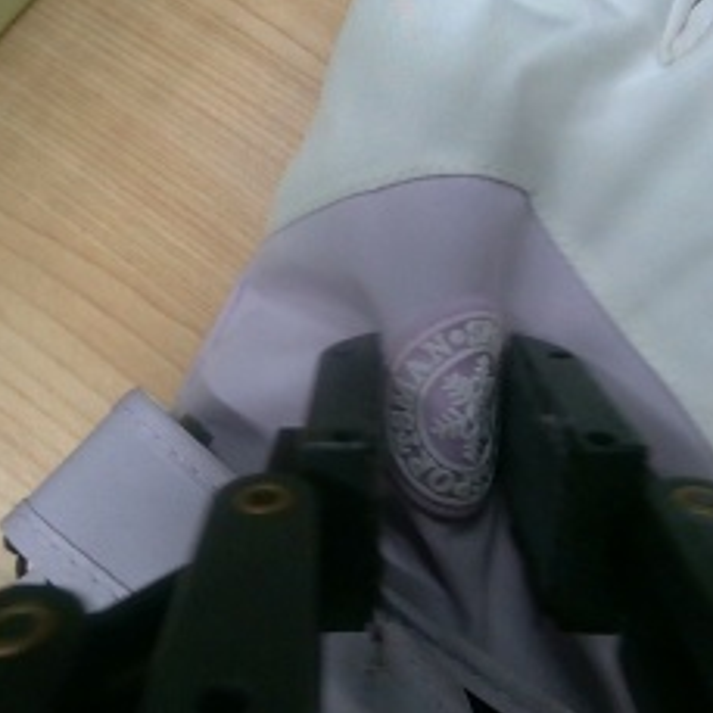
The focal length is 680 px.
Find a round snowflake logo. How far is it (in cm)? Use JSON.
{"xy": [443, 372], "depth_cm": 10.5}
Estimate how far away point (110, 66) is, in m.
0.20
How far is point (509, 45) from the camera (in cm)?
12.3
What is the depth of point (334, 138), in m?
0.12
